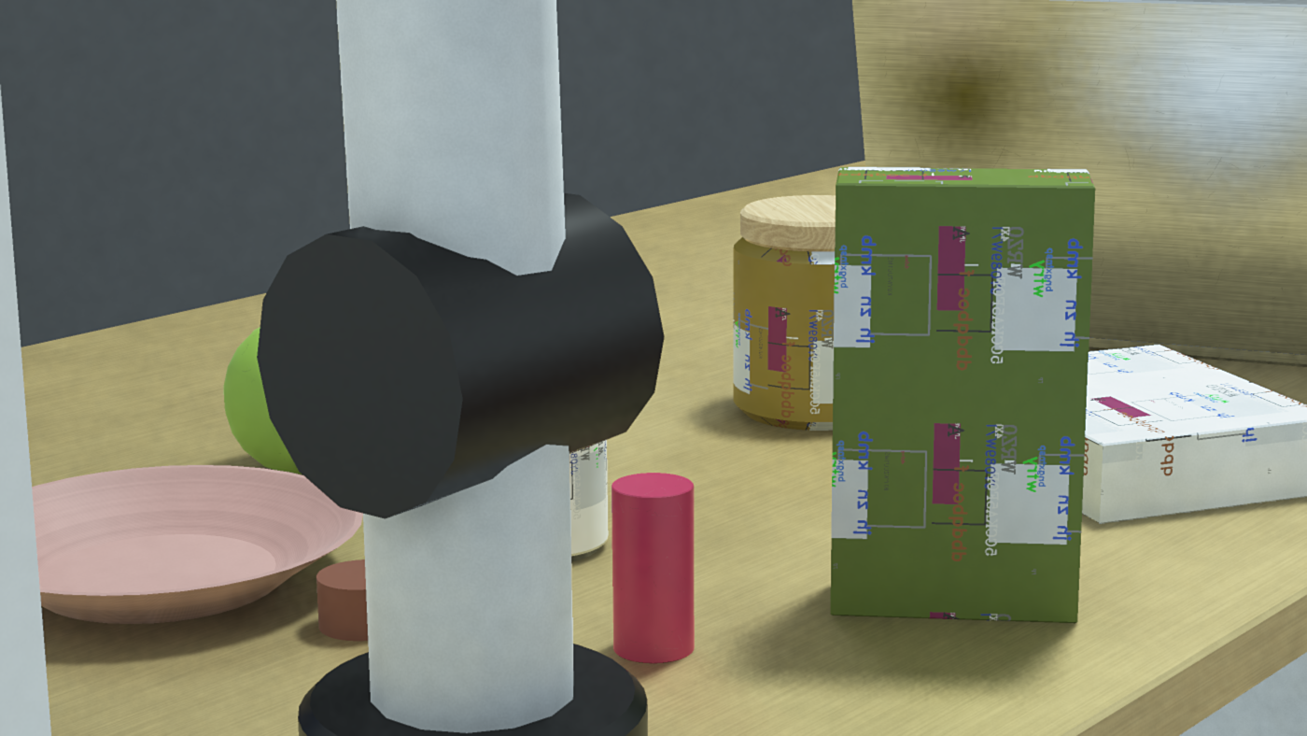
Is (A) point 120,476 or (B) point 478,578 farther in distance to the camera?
(A) point 120,476

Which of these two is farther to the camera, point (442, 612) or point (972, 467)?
point (972, 467)

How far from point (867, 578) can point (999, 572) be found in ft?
0.168

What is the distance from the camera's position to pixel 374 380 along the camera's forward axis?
2.216 ft

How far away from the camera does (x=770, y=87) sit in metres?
3.571

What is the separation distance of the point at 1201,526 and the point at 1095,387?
111 millimetres

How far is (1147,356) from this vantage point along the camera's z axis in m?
1.157

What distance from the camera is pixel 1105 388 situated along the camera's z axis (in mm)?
1098

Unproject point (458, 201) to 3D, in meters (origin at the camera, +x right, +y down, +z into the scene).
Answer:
(-0.057, -0.049, 0.672)

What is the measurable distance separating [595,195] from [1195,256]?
230.1 cm

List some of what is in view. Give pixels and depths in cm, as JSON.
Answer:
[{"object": "box", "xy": [1185, 437], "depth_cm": 102.0}, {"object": "cylinder", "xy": [653, 567], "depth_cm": 85.0}]

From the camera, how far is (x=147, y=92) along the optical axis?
329.0cm

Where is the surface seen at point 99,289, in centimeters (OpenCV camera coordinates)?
(-80.5, -11.5, 333.6)

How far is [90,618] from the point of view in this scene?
2.965 feet

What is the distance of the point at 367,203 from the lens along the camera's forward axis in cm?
68.3

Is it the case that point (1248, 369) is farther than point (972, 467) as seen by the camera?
Yes

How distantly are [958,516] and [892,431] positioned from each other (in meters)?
0.043

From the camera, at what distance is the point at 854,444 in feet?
2.915
